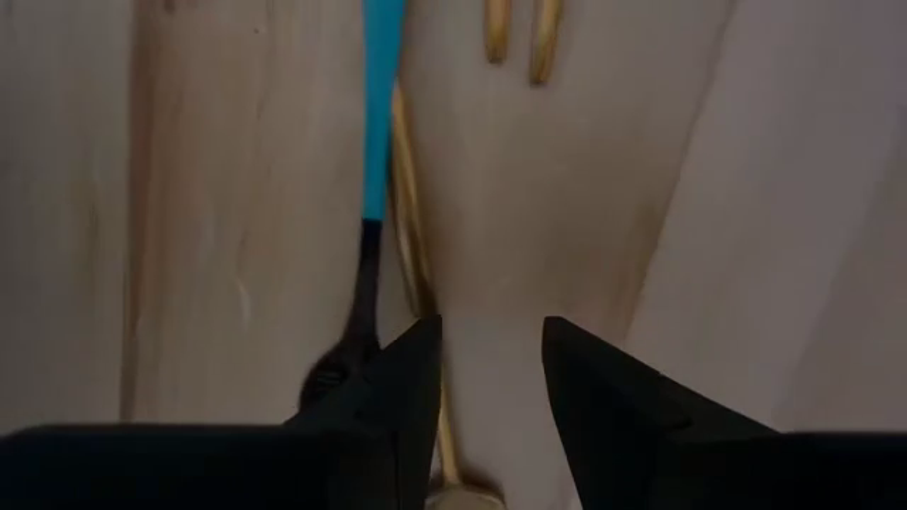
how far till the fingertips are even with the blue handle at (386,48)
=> Around 0.7 in
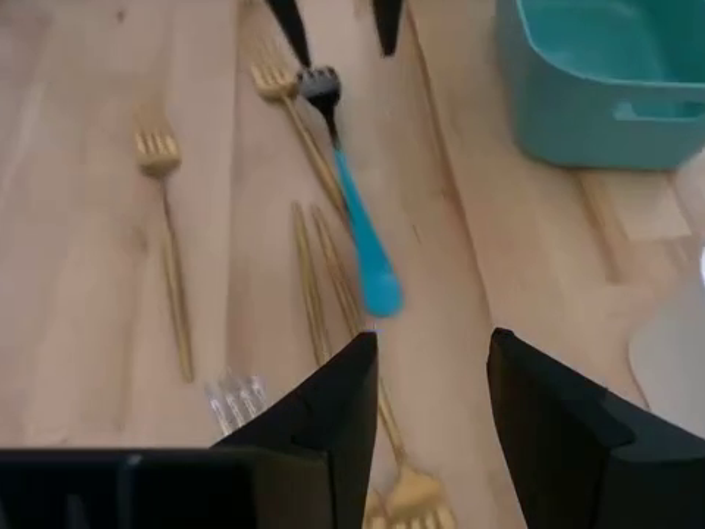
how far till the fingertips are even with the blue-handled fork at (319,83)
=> Around 9.3 in
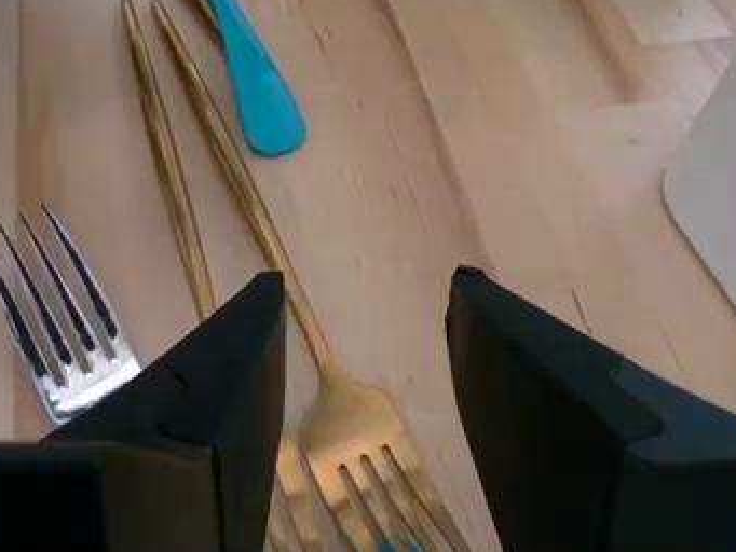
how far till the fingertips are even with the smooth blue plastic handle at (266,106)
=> Around 5.2 in
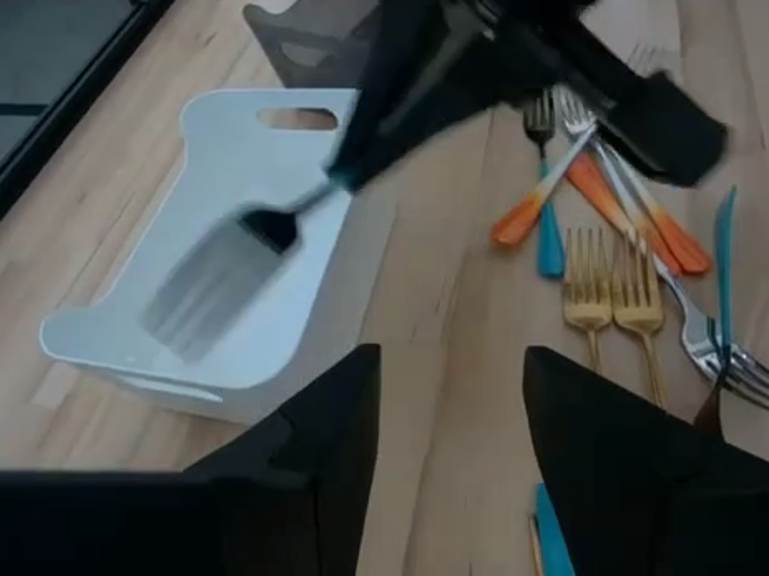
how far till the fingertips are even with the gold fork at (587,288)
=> Around 7.7 in
